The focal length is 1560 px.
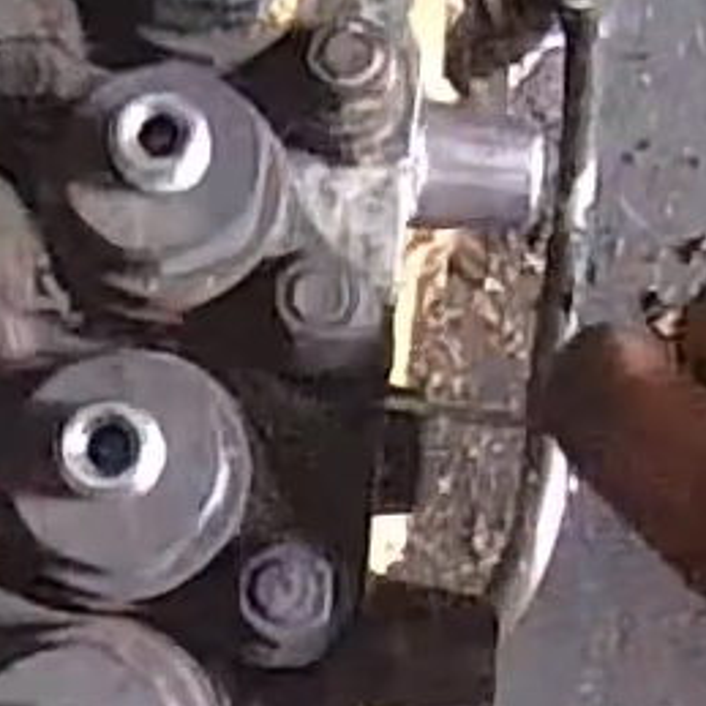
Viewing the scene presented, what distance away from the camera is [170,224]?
0.753ft

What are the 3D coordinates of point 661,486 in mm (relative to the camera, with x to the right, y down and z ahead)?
(45, 19, 229)

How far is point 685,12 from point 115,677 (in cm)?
34.3

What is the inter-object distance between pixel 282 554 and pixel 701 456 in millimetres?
64

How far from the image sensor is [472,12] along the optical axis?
496mm

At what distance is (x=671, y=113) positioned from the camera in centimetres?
49.2

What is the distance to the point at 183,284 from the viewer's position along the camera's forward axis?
9.59 inches

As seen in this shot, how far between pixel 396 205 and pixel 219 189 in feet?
0.155

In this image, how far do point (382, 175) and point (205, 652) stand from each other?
8.4 cm

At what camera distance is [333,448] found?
0.838 feet

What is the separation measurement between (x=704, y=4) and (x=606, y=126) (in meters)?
0.052

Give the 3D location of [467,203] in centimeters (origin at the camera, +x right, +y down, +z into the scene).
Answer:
(2.0, -2.6, 27.4)

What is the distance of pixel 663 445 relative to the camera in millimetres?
228

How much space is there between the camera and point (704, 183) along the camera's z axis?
0.491 m

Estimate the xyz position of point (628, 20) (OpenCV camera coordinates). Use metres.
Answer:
(0.088, -0.107, 0.492)

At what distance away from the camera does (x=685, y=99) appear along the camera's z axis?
492 mm

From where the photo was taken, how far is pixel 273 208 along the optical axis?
9.72 inches
